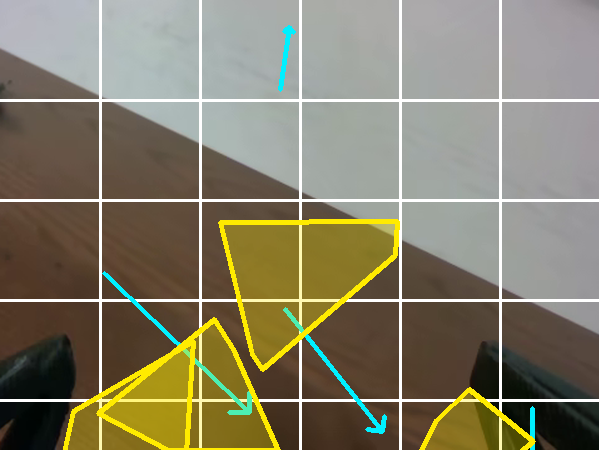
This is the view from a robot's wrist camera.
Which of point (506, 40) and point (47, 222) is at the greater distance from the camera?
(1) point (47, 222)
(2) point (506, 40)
2
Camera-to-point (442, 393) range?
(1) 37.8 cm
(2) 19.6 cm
1
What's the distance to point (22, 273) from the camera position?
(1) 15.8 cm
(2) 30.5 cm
2
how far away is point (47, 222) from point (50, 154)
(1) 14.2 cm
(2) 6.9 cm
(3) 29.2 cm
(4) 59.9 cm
1
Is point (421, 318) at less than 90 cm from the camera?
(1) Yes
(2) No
1
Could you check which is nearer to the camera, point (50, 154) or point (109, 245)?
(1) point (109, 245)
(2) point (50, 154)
1
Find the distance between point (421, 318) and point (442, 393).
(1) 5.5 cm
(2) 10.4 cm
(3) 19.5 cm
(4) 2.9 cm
2
